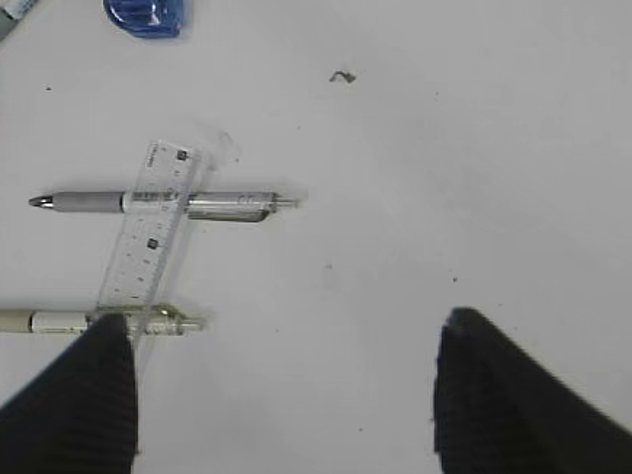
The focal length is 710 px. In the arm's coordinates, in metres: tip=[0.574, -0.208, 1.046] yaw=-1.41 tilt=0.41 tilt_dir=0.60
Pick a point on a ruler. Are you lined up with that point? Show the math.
Ruler: at (151, 243)
Spot straight below the gripper: (361, 202)
Error right in the picture ≈ -0.111 m
Error up in the picture ≈ -0.022 m
Picture right, in the arm's axes = (cos(yaw), sin(yaw)) = (cos(-1.41), sin(-1.41)) = (0.160, -0.987)
Picture up, in the arm's axes = (-sin(yaw), cos(yaw)) = (0.987, 0.160)
Move = error right × picture right + error up × picture up = -0.111 × (0.160, -0.987) + (-0.022) × (0.987, 0.160) = (-0.039, 0.106) m
Target = tip + move = (0.574, -0.208) + (-0.039, 0.106) = (0.535, -0.102) m
Length of the move = √((-0.039)² + 0.106²) = 0.113 m
Lined up (within 0.02 m)? 0.113 ≥ 0.02, so no
